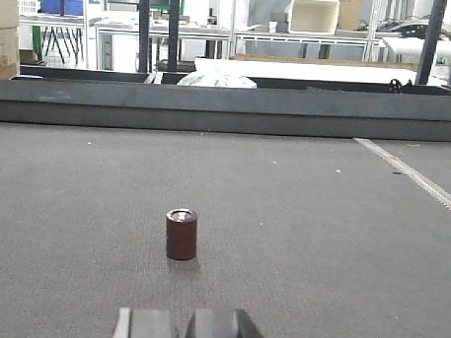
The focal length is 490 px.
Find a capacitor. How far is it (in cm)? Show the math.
Pixel: (181, 234)
Edges: (181, 208), (181, 260)
Apparent size = 260 - 208 = 52 px
Actual size ~ 5.1 cm
Distance = focal length * actual size / apparent size = 490 * 5.1 / 52 = 48.1 cm
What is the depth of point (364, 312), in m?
0.394
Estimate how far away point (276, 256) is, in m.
0.472
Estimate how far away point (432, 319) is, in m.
0.391
